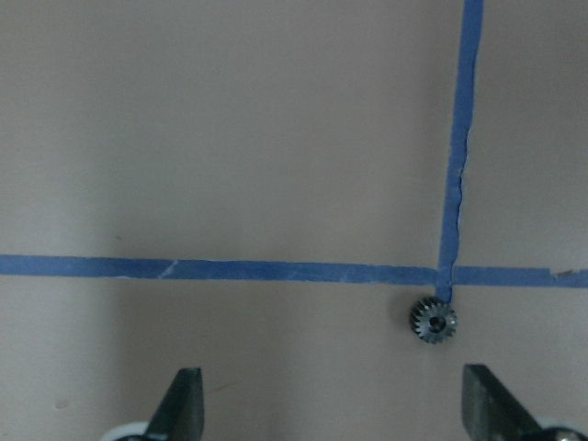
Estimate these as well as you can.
**If the end effector should aim straight at the small black toothed bearing gear located at <434, 319>, what in-plane move is needed? Use centimeters. Roughly is fine. Answer in a sentence.**
To aim the arm at the small black toothed bearing gear located at <434, 319>, jog it 6 cm right and 0 cm up.

**Tell me the distance from the viewpoint to the small black toothed bearing gear located at <434, 319>. Use centimeters. Roughly is fine. Answer in a sentence.**
The estimated depth of the small black toothed bearing gear located at <434, 319> from the camera is 22 cm.

